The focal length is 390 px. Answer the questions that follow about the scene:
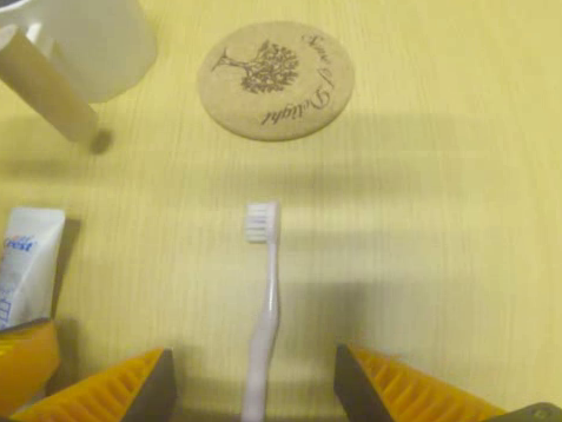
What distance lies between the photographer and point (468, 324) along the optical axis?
0.474ft

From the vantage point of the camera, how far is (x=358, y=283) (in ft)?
0.504

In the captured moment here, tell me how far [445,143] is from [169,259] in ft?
0.473

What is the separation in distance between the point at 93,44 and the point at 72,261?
0.118 m

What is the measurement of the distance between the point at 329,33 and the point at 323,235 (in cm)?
13.1

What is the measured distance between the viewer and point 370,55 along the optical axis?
0.187m

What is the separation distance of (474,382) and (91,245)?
0.627 ft

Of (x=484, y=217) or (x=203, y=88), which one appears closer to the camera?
(x=484, y=217)

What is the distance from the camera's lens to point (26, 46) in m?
0.098

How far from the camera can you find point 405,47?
0.188 m

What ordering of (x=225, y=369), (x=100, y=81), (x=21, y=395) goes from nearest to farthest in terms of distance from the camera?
1. (x=21, y=395)
2. (x=225, y=369)
3. (x=100, y=81)

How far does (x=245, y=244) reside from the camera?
161 millimetres

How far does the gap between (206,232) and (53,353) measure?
0.094 m

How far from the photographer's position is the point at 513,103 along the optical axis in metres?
0.174

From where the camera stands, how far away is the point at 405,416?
0.300ft

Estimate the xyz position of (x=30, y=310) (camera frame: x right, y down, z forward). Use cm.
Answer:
(-11.2, 5.3, 13.8)

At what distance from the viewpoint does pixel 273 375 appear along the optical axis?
14.5 cm

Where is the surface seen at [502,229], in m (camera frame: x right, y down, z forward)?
(0.104, 0.011, 0.155)

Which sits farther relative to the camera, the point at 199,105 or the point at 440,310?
the point at 199,105

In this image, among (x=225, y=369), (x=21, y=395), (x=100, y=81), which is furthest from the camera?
(x=100, y=81)

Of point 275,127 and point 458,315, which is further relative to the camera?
point 275,127

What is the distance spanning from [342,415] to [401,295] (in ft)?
0.210

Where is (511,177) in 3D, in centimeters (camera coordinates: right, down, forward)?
(11.5, -1.7, 16.2)
